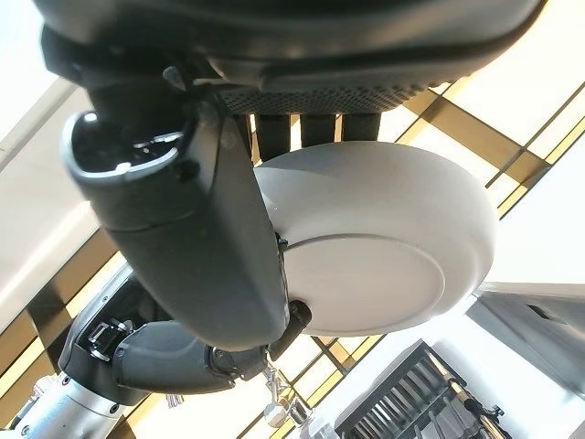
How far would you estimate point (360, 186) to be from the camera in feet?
0.323

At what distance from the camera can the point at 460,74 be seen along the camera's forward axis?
0.200 ft

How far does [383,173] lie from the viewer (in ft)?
0.321

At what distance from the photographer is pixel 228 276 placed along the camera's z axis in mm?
64

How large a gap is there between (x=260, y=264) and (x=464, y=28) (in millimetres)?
62

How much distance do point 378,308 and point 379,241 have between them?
0.056 m

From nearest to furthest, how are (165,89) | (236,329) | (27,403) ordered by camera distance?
(165,89)
(236,329)
(27,403)

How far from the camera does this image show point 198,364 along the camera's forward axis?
0.152 meters

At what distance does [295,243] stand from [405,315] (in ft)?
0.288

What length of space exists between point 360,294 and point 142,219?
0.112 m

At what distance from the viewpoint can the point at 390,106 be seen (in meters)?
0.078

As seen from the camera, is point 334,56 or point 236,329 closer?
point 334,56

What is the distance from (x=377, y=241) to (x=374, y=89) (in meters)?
0.062

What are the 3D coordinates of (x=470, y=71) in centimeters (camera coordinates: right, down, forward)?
(4.0, -3.5, 6.2)

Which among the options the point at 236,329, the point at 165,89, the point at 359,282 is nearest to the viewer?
the point at 165,89

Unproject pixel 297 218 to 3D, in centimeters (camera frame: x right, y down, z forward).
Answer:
(0.2, -0.4, 10.2)

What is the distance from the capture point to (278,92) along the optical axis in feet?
0.210

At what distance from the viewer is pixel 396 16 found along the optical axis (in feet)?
0.147

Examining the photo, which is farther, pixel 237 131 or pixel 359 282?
pixel 359 282

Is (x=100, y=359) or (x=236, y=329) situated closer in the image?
(x=236, y=329)

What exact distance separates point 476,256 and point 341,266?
5.7 centimetres

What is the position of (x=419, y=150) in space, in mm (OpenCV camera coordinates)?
(48, -29, 104)

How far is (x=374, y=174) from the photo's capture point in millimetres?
98
